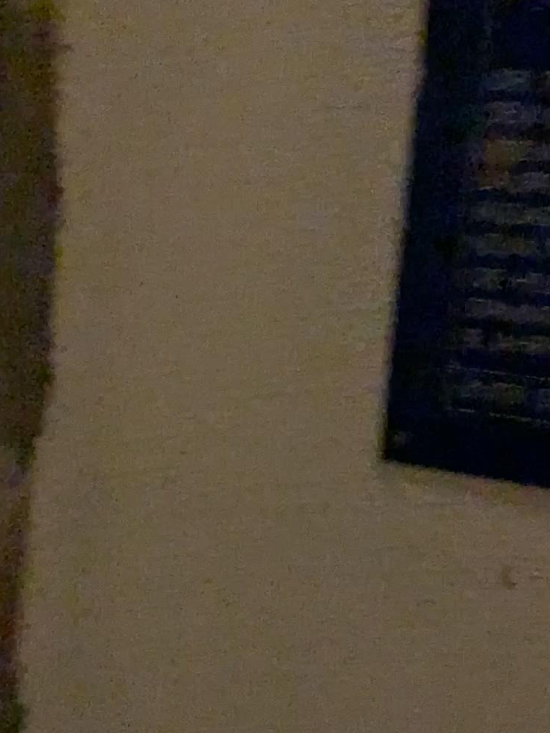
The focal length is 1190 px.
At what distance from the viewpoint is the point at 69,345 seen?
24.8 inches

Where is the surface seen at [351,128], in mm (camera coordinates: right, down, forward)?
(36, -112, 560)

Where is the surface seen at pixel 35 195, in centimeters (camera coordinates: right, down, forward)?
(-13, -9, 63)

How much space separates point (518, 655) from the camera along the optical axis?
54 centimetres

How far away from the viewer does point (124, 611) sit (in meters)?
0.63

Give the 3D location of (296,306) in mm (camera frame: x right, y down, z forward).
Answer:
(11, -29, 578)

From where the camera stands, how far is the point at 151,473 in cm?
62

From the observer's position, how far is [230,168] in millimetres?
587

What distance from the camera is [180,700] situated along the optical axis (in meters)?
0.62

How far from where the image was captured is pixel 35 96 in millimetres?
631

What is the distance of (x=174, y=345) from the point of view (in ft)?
2.00

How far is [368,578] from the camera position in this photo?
0.57 meters
